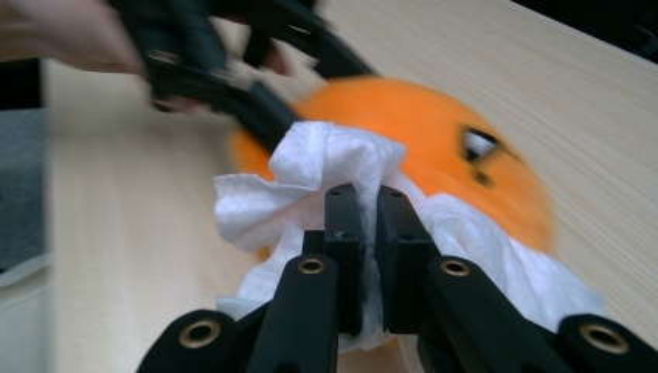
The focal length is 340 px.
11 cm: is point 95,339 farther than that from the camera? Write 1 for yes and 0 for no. 1
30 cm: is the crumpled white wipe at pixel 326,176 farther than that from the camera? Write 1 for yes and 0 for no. 0
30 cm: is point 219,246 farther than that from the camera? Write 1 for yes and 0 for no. 0
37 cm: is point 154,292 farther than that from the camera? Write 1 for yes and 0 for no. 0
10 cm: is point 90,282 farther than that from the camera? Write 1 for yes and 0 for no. 1
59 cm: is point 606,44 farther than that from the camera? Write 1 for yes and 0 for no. 0
